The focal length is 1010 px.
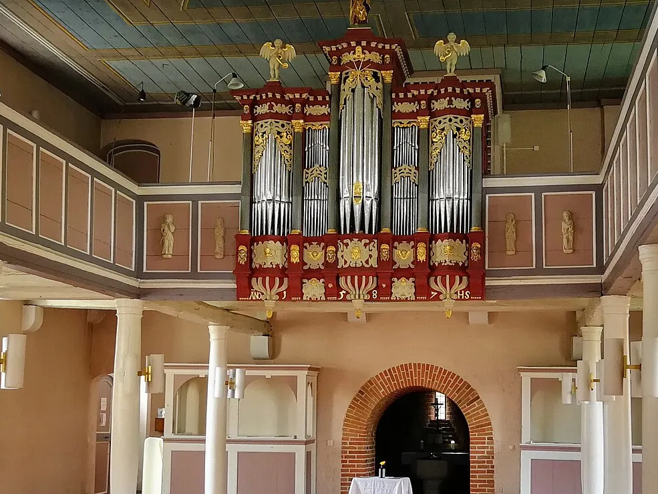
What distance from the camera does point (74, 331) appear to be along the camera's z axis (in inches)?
672

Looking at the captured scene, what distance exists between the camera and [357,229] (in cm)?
1063

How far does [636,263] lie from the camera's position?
813 cm

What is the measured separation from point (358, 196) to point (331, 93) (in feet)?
3.76

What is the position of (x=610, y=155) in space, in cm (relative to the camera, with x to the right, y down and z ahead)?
(257, -83, 923)

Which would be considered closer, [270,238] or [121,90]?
[270,238]

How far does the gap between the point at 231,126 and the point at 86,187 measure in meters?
4.97

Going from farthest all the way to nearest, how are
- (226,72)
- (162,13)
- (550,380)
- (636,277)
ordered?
(550,380) > (226,72) > (162,13) > (636,277)

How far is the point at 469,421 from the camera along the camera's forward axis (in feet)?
54.0

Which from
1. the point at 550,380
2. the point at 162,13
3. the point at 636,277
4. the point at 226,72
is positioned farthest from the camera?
the point at 550,380

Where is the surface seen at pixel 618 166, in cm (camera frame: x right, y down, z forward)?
(247, -69, 865)

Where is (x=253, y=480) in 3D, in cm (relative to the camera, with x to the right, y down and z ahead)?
(-121, 374, 1611)

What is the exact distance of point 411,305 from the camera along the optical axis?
11.8 metres

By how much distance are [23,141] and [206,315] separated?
5.03 meters

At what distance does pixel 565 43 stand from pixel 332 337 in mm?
7287

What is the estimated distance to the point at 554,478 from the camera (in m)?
15.0

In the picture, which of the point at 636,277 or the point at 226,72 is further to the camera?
the point at 226,72

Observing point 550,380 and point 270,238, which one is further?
point 550,380

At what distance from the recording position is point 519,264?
1044 cm

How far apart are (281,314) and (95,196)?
7.28m

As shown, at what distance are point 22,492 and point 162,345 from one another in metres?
3.53

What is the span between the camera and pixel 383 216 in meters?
10.6

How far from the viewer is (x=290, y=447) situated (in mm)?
16000
